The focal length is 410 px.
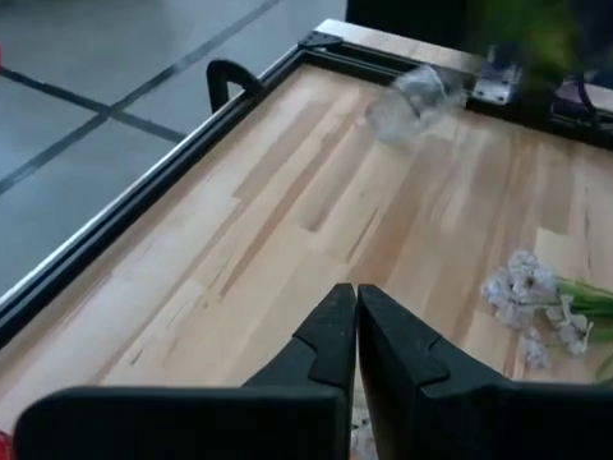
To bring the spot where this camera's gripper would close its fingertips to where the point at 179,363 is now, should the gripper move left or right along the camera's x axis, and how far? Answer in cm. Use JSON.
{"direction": "left", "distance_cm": 12.3}

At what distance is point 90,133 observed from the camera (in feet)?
6.487

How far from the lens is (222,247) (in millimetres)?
440

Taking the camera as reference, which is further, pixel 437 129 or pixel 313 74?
pixel 313 74

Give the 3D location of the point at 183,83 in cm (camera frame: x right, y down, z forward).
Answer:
(-67.7, -80.5, 230.2)

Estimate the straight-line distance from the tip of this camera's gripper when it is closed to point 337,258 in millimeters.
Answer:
327

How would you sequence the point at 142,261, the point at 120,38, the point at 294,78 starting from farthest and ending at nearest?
the point at 120,38, the point at 294,78, the point at 142,261

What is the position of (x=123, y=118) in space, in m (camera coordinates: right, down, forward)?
(-0.904, -0.552, 2.071)

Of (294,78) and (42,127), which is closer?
(294,78)

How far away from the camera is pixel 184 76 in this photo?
2353 millimetres

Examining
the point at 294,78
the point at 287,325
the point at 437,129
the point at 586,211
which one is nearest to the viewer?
the point at 287,325

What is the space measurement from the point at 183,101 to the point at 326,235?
1.975m

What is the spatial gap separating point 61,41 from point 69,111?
0.797 m

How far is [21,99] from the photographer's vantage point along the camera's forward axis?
2151 millimetres

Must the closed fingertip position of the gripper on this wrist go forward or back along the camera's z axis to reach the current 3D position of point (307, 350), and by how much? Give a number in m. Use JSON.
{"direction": "back", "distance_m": 0.041}

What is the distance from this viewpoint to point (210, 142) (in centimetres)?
54.7

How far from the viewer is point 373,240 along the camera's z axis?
452 millimetres

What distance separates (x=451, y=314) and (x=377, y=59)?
0.475 metres

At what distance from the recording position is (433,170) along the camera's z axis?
53.2 cm

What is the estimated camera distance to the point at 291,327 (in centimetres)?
38.1

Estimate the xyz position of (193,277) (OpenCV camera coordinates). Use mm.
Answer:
(-112, 48, 415)

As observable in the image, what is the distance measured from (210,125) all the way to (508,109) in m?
0.432

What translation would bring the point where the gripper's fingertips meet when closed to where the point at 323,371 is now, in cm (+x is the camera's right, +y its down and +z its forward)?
(-1.1, 0.1, -4.7)

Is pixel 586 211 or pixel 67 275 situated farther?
pixel 586 211

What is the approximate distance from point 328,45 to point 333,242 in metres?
0.423

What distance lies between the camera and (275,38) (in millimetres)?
2706

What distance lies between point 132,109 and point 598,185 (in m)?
2.115
